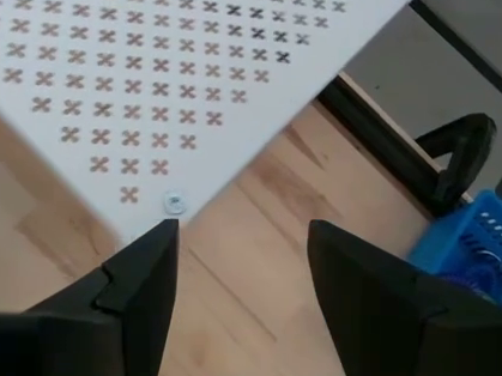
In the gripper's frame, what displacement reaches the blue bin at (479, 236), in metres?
Right by 0.211 m, then down by 0.107 m, then forward by 0.182 m
